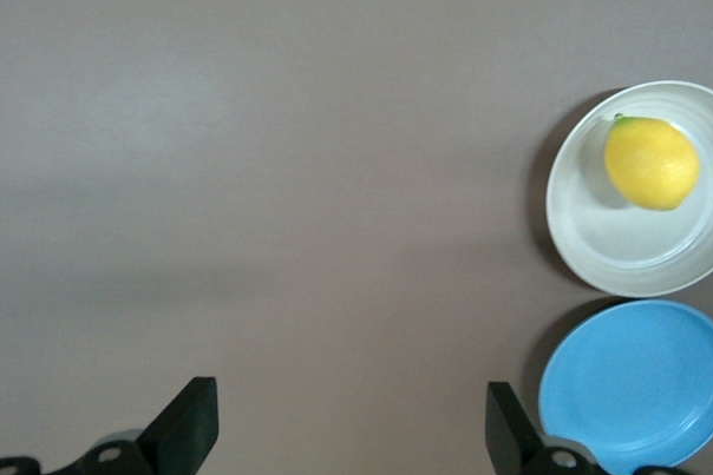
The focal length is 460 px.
> Give the horizontal offset in the image from the fingertips to the beige-cream plate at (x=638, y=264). Report lengths in centimetres. Positive means left.
-24.3
> Which ways, and how much each, should the gripper shift so its fingertips land on the yellow lemon? Report lengths in centimetres. Use signs: + is left and down and forward.
[-22.0, -9.8, 20.0]
> Give the vertical distance between the gripper's pointing direction and the beige-cream plate in the hand-mounted camera view. Report lengths in centimetres. Use signs: + is down.
-0.9
> how much distance between gripper fingers and the round blue dish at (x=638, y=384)
Report lengths in centimetres.
39.0
> Is the beige-cream plate still farther away than 10 centimetres along the line the tool tip is pointing? True or false?
true
